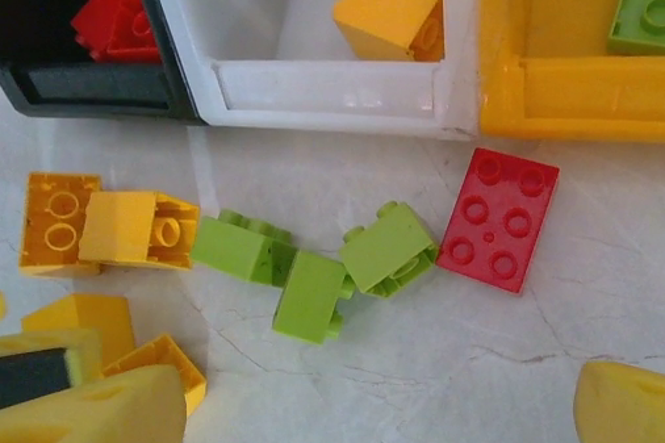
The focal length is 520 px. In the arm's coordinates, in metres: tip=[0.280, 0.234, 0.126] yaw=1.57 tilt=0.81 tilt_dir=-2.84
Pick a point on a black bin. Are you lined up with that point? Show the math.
Black bin: pixel (87, 88)
Going straight down, the gripper lands at: (467, 374)
Error right in the image ≈ -0.168 m
Error up in the image ≈ 0.130 m
Image right, in the arm's axes = (cos(yaw), sin(yaw)) = (cos(1.57), sin(1.57)) = (0.001, 1.000)
Image up, in the arm's axes = (-sin(yaw), cos(yaw)) = (-1.000, 0.001)
Move = error right × image right + error up × image up = -0.168 × (0.001, 1.000) + 0.130 × (-1.000, 0.001) = (-0.130, -0.168) m
Target = tip + move = (0.280, 0.234) + (-0.130, -0.168) = (0.150, 0.066) m
Length of the move = √((-0.130)² + (-0.168)²) = 0.212 m
Lined up (within 0.02 m)? 0.212 ≥ 0.02, so no
